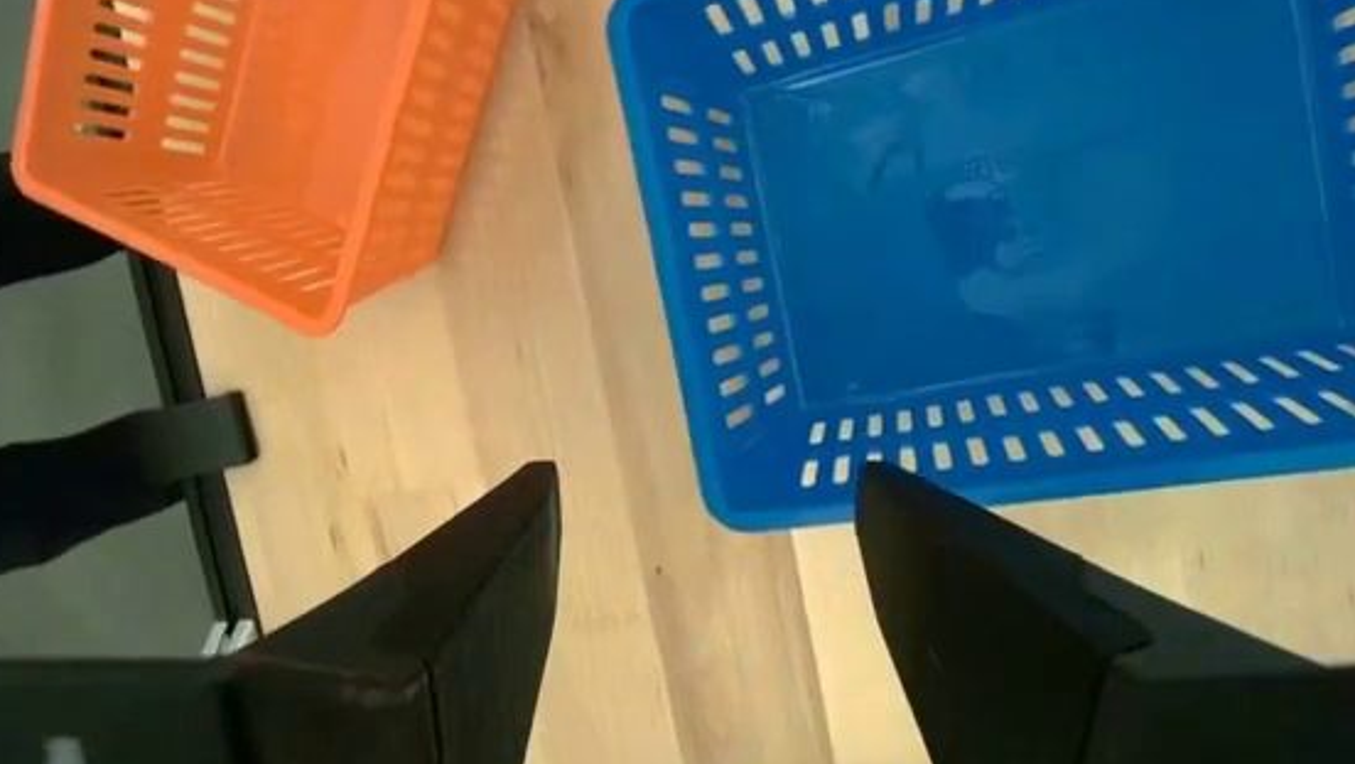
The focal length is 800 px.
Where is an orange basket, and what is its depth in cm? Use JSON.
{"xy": [266, 45], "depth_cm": 25.4}
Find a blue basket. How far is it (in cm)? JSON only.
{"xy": [1034, 138], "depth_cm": 19.0}
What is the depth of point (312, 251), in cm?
23.1
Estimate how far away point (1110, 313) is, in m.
0.190
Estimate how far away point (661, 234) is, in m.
0.164
